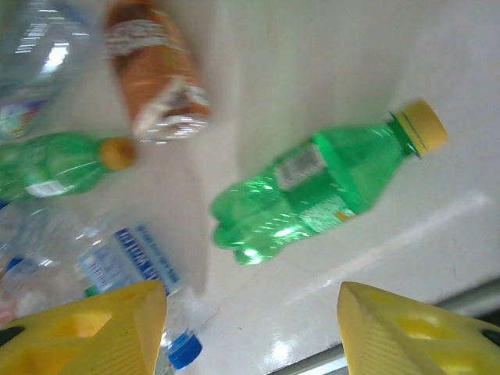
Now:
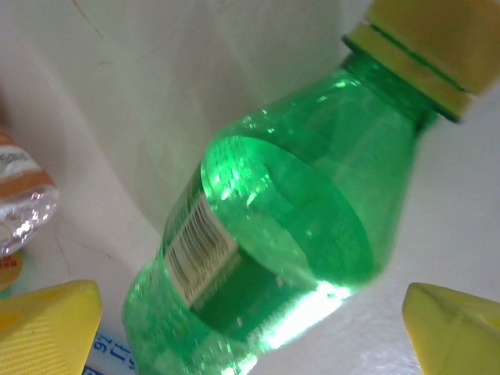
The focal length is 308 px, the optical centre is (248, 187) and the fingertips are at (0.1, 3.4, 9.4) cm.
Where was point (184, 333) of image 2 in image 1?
[272, 203]
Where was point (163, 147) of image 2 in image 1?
[276, 130]
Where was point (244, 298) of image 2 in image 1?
[313, 191]
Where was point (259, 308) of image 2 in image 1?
[317, 197]
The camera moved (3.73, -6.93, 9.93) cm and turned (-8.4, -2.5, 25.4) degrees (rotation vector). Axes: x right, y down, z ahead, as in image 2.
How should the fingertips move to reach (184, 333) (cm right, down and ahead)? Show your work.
In image 1: (272, 203)
Lens distortion: small
Corrected for the turn = (272, 203) rotated by (8.4, 2.5, -25.4) degrees = (280, 144)
Shift in y = 144 - 333 = -189 px
Pixels from centre = 144 - 187 = -43 px
Depth = (focal length × move down - pixels from centre × move ahead) / shift = (308 × (-6.93) - (-43) × 9.93) / (-189) = (-2134.44 - (-426.99)) / (-189) = -1707.45 / (-189) = 9.0 cm
Right of the camera = (x - centre x) × depth / focal length = (184 - 248) × 9.0 / 308 = -1.9 cm
Down from the camera = (y - centre y) × depth / focal length = (333 - 187) × 9.0 / 308 = 4.3 cm
From the fingertips = (right, down, depth) - fingertips = (-1.9, 4.3, 9.0) - (0.1, 3.4, 9.4) = (-2.0, 0.9, -0.4) cm
Would closing now pinch that exact spot? maybe
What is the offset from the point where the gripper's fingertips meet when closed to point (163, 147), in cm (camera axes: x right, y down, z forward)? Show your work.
In image 1: (276, 130)
Lens distortion: small
Corrected for the turn = (276, 130) rotated by (8.4, 2.5, -25.4) degrees = (252, 73)
Shift in x = 252 - 163 = 89 px
Pixels from centre = 252 - 248 = 4 px
Depth = (focal length × move right - pixels from centre × move ahead) / shift = (308 × 3.73 - 4 × 9.93) / 89 = (1148.84 - 39.72) / 89 = 1109.12 / 89 = 12.5 cm
Right of the camera = (x - centre x) × depth / focal length = (163 - 248) × 12.5 / 308 = -3.4 cm
Down from the camera = (y - centre y) × depth / focal length = (147 - 187) × 12.5 / 308 = -1.6 cm
From the fingertips = (right, down, depth) - fingertips = (-3.4, -1.6, 12.5) - (0.1, 3.4, 9.4) = (-3.5, -5.0, 3.1) cm
Would closing now pinch that exact spot? no
